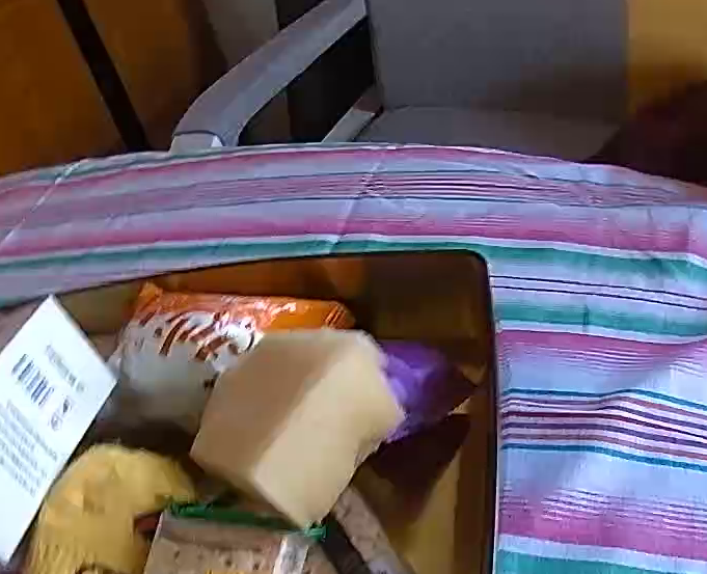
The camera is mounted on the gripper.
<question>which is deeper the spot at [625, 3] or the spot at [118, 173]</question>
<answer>The spot at [625, 3]</answer>
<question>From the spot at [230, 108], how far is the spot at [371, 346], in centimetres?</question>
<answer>53.7 centimetres</answer>
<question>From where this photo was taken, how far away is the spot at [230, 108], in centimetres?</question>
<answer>66.6 centimetres</answer>
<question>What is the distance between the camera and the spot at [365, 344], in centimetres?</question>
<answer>19.1 centimetres</answer>
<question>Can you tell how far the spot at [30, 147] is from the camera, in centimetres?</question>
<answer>96.2 centimetres</answer>
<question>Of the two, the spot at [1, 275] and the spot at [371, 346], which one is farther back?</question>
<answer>The spot at [1, 275]</answer>
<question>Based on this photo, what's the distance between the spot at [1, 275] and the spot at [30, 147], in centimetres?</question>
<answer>59.8 centimetres</answer>
